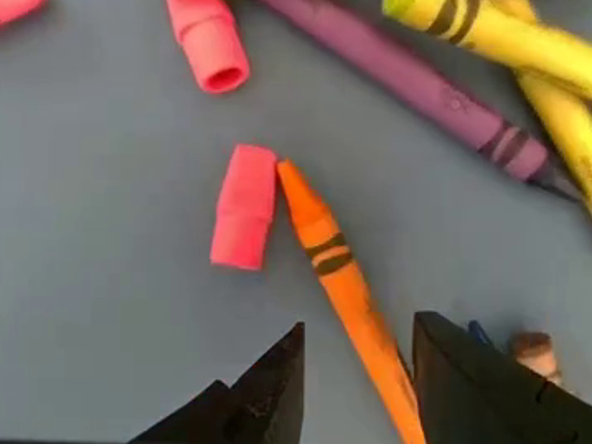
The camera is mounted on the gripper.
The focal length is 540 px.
- The point at x=582, y=307 further away than the point at x=274, y=352?
- yep
- Give the depth of the point at x=406, y=339 relative to the camera. Answer in a sentence.
- In this image, the depth of the point at x=406, y=339 is roughly 11.9 cm.
- Which is the far one, the point at x=497, y=368 or the pink stub located at x=244, y=208? Answer in a sentence.
- From the camera's viewpoint, the farther of the point at x=497, y=368 and the pink stub located at x=244, y=208 is the pink stub located at x=244, y=208.
- Looking at this photo, what's the depth of the orange crayon located at x=350, y=296? Answer in a sentence.
- The depth at the orange crayon located at x=350, y=296 is 10.9 cm.
- What's the spatial distance between the point at x=121, y=327 and the orange crayon located at x=350, y=296? Reply in plain English.
- Straight-line distance, the point at x=121, y=327 to the orange crayon located at x=350, y=296: 5.0 cm.
- How far back from the lens is the point at x=121, y=327? Answer in a sentence.
- From the lens, the point at x=121, y=327 is about 11.5 cm away.
- At what distance from the camera does the point at x=465, y=208 appear? Answer in a sentence.
- The depth of the point at x=465, y=208 is 11.5 cm.
